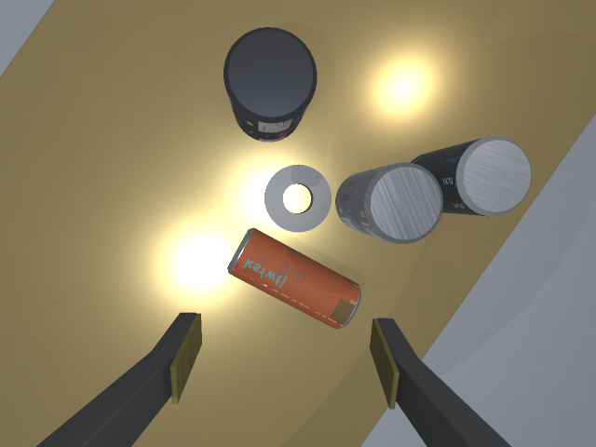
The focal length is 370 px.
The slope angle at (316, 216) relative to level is 0°.
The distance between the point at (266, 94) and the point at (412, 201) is 5.6 inches.
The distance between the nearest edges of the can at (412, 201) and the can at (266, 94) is 3.0 inches.
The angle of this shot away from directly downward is 7°.
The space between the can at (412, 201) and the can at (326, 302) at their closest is 1.9 inches.
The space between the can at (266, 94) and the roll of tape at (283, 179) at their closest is 1.2 inches.
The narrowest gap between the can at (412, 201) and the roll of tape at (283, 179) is 0.3 inches.
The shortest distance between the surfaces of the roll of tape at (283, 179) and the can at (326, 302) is 0.5 inches.
